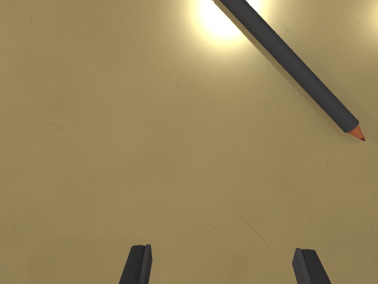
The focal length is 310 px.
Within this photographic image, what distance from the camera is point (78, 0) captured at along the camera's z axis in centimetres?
19.1

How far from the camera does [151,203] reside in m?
0.206

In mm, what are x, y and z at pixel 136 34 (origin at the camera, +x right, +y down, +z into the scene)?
(-33, -68, 195)

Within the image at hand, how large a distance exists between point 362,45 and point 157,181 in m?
0.162

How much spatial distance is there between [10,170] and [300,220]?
0.645 ft

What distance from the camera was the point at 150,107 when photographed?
20.0cm

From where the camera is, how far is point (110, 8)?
0.632 ft

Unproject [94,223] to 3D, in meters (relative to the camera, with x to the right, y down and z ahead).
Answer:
(-0.063, 0.055, 0.207)

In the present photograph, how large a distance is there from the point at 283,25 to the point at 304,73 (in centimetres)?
3.5

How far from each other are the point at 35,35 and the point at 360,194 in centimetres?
23.8

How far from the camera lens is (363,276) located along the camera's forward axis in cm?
21.7

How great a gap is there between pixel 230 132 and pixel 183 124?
0.104 feet

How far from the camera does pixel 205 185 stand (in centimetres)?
20.6

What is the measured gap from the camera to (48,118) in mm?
198

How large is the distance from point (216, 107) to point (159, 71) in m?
0.043

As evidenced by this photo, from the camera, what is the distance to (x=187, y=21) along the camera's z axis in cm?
19.5

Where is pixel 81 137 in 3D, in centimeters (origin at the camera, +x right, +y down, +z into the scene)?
(-7.0, -0.3, 20.0)

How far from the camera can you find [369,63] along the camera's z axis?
0.662 ft
